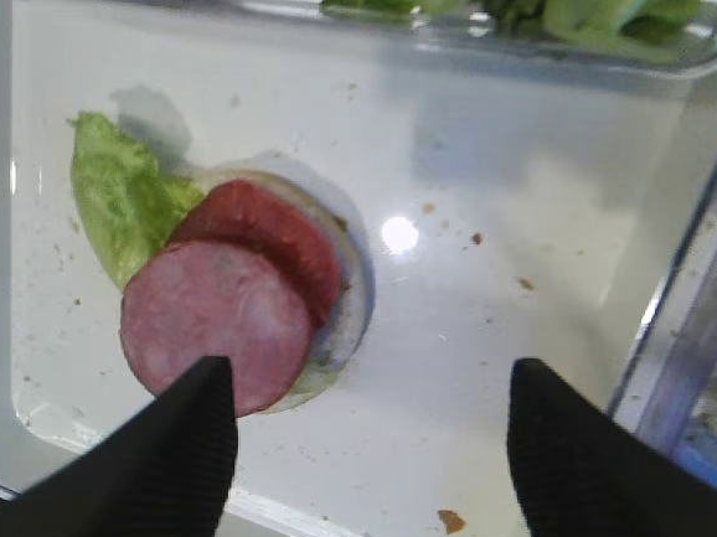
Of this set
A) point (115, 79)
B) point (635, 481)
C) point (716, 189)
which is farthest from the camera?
point (115, 79)

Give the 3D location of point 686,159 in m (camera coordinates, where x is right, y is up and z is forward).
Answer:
(0.096, 0.032, 0.175)

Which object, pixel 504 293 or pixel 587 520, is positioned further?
pixel 504 293

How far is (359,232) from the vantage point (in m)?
0.22

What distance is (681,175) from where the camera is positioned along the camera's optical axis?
176 millimetres

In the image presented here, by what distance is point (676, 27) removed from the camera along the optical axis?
0.15 metres

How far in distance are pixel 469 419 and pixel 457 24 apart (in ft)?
0.46

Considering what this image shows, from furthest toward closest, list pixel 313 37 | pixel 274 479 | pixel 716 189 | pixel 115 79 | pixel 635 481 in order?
pixel 274 479
pixel 115 79
pixel 313 37
pixel 716 189
pixel 635 481

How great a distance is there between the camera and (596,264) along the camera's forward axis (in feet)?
0.65

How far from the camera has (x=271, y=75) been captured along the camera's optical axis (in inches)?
8.10

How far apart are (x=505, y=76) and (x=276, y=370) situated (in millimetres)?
118

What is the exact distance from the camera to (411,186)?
0.21 meters

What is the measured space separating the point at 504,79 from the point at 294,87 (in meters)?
0.07

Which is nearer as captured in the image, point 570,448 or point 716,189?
point 570,448

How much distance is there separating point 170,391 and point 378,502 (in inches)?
6.91

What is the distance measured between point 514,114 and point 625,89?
33mm

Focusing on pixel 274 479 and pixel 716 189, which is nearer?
pixel 716 189

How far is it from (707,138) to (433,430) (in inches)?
5.49

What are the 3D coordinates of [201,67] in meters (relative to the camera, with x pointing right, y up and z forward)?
(-0.055, 0.071, 0.212)

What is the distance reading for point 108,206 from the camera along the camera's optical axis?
0.21 meters

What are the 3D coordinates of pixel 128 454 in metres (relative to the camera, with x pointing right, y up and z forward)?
(-0.031, -0.025, 0.084)

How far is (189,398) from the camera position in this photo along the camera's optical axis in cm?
10.0

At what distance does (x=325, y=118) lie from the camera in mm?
206
